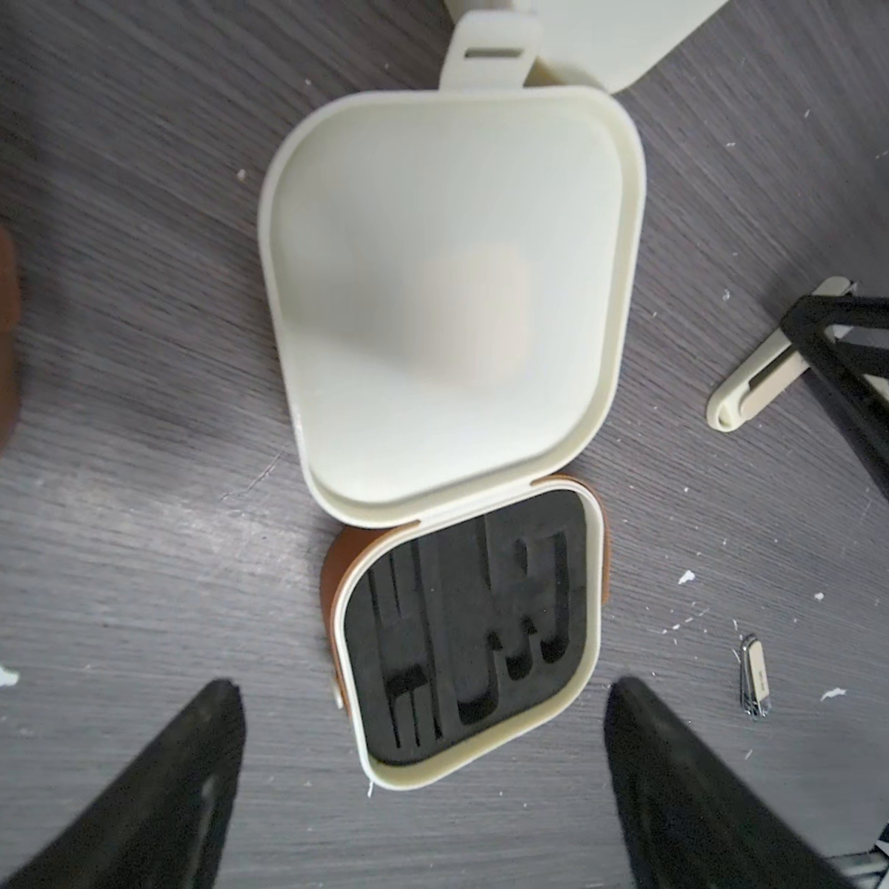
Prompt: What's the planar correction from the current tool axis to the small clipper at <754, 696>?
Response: Move 207 mm right and 184 mm down.

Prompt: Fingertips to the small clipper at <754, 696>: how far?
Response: My estimate: 310 mm.

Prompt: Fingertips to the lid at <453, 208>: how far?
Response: My estimate: 105 mm.

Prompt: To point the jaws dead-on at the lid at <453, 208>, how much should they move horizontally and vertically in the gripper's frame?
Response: Move 10 mm right and 78 mm up.

